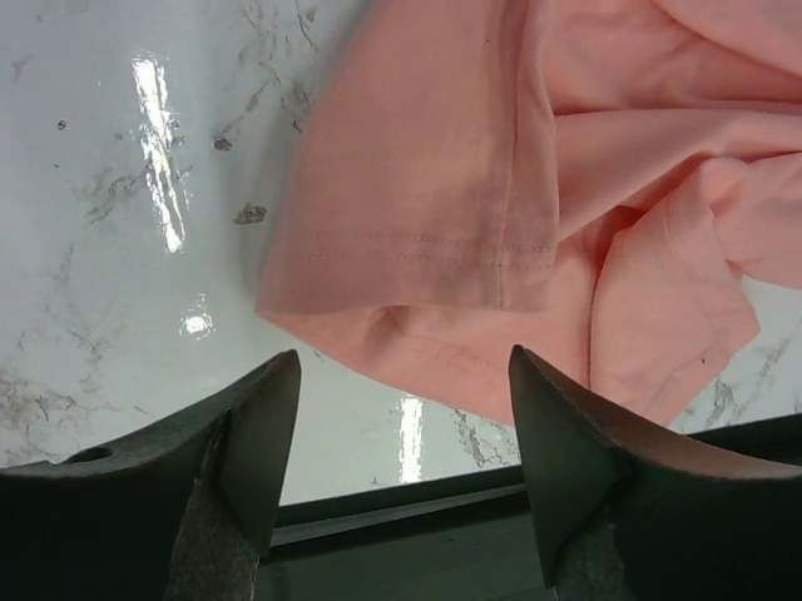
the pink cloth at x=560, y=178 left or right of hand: Right
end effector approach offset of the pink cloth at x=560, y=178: 2.3 inches
